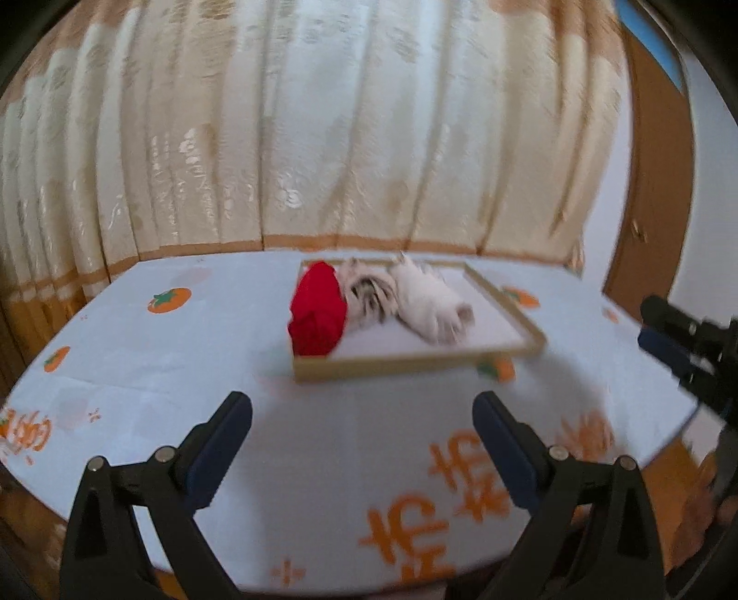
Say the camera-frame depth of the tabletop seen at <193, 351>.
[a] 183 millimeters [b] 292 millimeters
b

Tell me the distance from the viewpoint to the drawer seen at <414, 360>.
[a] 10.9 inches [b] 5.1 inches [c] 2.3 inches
a

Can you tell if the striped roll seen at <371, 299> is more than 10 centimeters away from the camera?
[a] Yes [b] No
a

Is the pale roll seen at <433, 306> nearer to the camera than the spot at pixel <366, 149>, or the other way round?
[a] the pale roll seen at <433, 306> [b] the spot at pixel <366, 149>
a

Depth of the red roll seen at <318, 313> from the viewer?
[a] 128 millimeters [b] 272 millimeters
b

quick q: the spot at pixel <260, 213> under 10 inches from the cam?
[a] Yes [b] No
b

